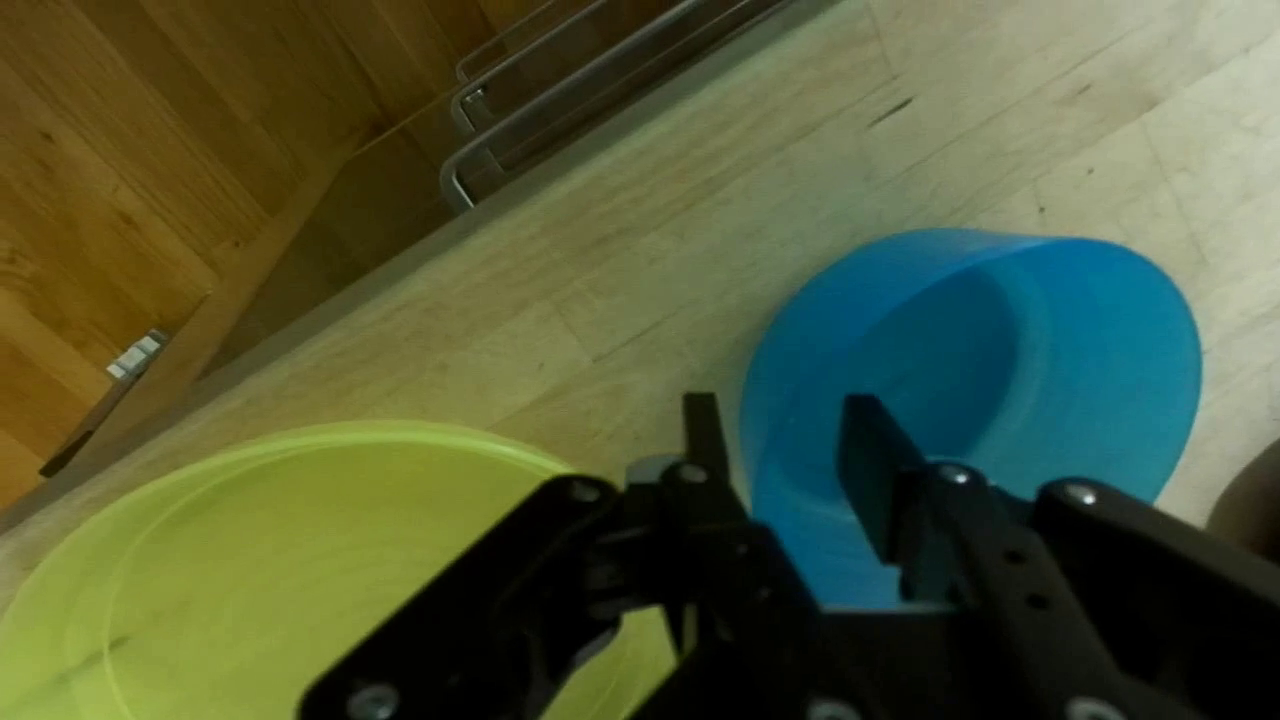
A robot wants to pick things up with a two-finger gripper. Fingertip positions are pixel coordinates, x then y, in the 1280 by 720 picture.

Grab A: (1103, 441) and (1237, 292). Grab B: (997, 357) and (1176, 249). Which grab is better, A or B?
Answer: B

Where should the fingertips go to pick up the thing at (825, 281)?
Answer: [[995, 303], [1076, 177]]

